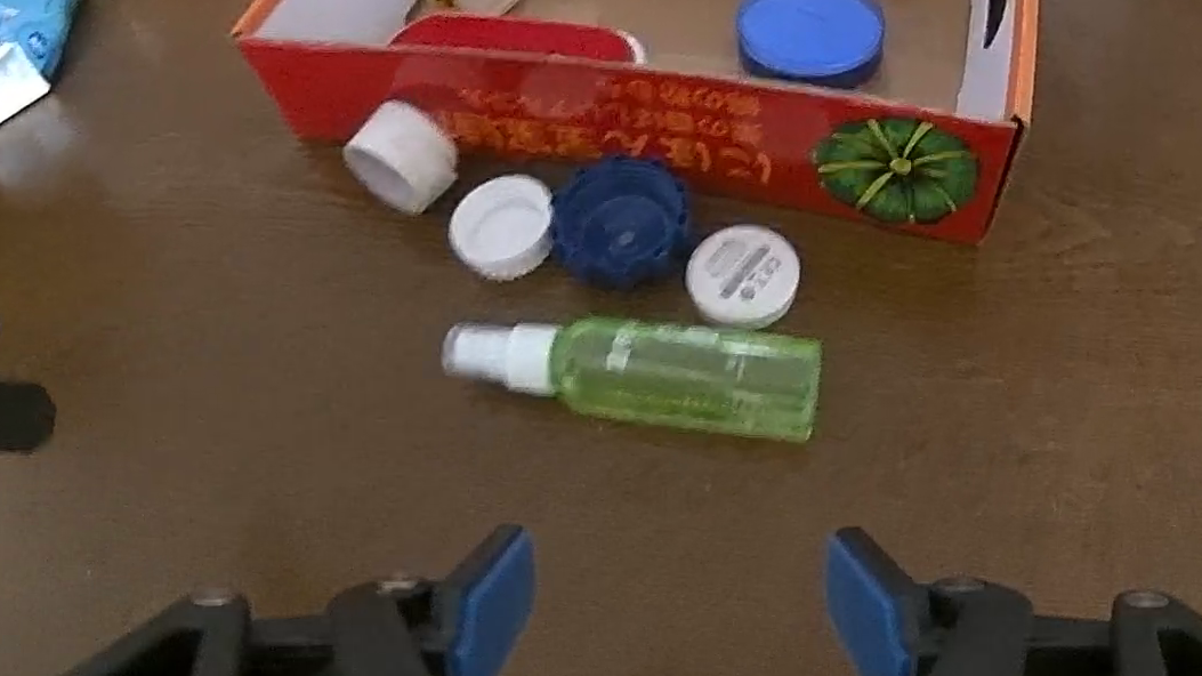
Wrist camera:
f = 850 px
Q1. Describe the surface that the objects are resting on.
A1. A brown wooden tabletop

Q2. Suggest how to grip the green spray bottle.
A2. Gently, across the middle of its body

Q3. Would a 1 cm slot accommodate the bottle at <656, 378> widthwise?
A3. no

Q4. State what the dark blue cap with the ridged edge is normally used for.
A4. It is normally used to close the opening of a bottle or container.

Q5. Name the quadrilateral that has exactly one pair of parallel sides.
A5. It is called a trapezoid, or a trapezium in British English.

